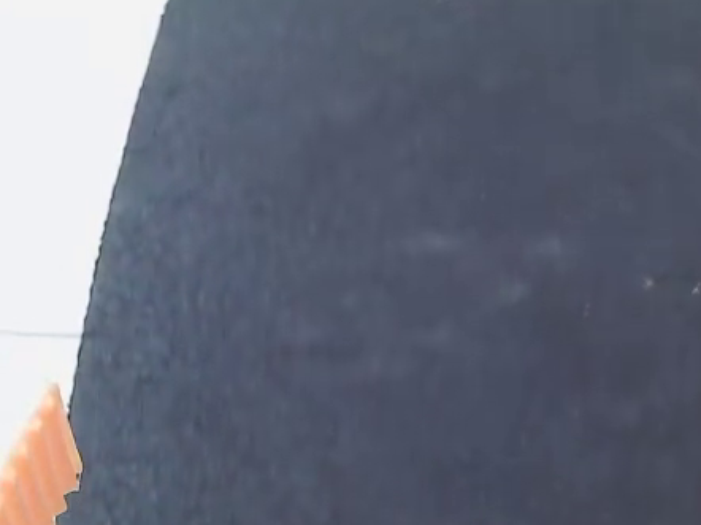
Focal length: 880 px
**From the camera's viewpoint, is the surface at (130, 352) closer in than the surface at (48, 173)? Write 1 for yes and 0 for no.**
1

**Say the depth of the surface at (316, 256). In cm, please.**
About 44.3 centimetres

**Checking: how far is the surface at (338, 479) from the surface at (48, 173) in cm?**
About 26.6 centimetres

